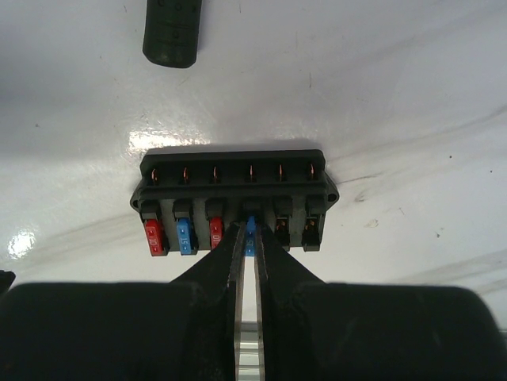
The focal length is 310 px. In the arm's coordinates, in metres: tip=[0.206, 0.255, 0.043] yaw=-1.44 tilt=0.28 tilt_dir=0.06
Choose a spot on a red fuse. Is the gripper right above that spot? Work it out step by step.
Red fuse: pixel (154, 228)
Going straight down, the gripper lands at: (244, 189)
Offset right in the picture ~ -0.042 m
Offset up in the picture ~ 0.003 m
Picture right, in the arm's axes = (cos(yaw), sin(yaw)) = (cos(-1.44), sin(-1.44)) = (0.130, -0.991)
Picture up, in the arm's axes = (-sin(yaw), cos(yaw)) = (0.991, 0.130)
Move = offset right * picture right + offset up * picture up = -0.042 * (0.130, -0.991) + 0.003 * (0.991, 0.130) = (-0.002, 0.042) m
New position = tip + move = (0.206, 0.255) + (-0.002, 0.042) = (0.204, 0.297) m
Length of the move = sqrt((-0.002)**2 + 0.042**2) = 0.042 m
Lined up (within 0.02 m)? 0.042 >= 0.02, so no
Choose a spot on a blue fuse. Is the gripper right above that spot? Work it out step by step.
Blue fuse: pixel (184, 222)
Going straight down, the gripper lands at: (244, 189)
Offset right in the picture ~ -0.027 m
Offset up in the picture ~ 0.006 m, after correcting for the viewing angle (in raw pixels, the point is below the landing spot)
Picture right, in the arm's axes = (cos(yaw), sin(yaw)) = (cos(-1.44), sin(-1.44)) = (0.130, -0.991)
Picture up, in the arm's axes = (-sin(yaw), cos(yaw)) = (0.991, 0.130)
Move = offset right * picture right + offset up * picture up = -0.027 * (0.130, -0.991) + 0.006 * (0.991, 0.130) = (0.002, 0.028) m
New position = tip + move = (0.206, 0.255) + (0.002, 0.028) = (0.208, 0.283) m
Length of the move = sqrt(0.002**2 + 0.028**2) = 0.028 m
Lined up (within 0.02 m)? 0.028 >= 0.02, so no
